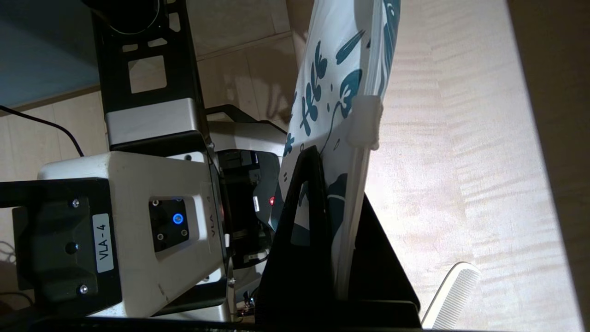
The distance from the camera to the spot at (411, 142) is 28.7 centimetres.
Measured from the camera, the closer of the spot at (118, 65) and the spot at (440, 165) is the spot at (440, 165).
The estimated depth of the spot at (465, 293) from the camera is 27.0 centimetres.
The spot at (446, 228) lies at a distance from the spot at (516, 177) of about 8.0 centimetres.
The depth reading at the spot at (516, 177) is 27.6 centimetres.
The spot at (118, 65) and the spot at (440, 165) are 50.3 centimetres apart.
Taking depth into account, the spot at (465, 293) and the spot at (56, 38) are 116.9 centimetres apart.
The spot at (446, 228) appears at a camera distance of 27.8 centimetres.
